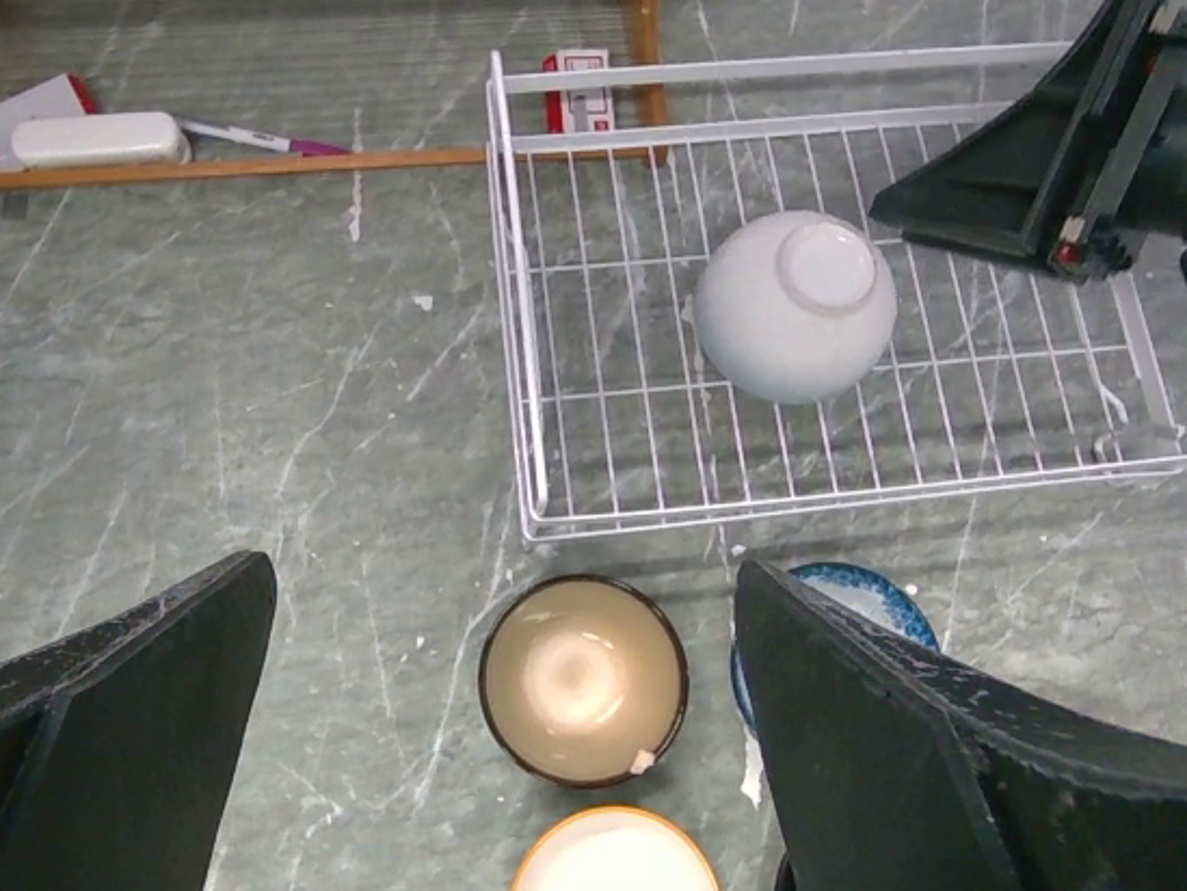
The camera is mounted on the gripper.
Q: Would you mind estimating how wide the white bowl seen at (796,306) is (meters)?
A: 0.104 m.
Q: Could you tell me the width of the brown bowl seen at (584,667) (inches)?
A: 4.4 in.
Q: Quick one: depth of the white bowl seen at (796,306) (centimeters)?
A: 46.5 cm.
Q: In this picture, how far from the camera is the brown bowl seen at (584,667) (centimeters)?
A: 50.1 cm.
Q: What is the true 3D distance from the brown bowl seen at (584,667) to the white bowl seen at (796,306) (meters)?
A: 0.239 m.
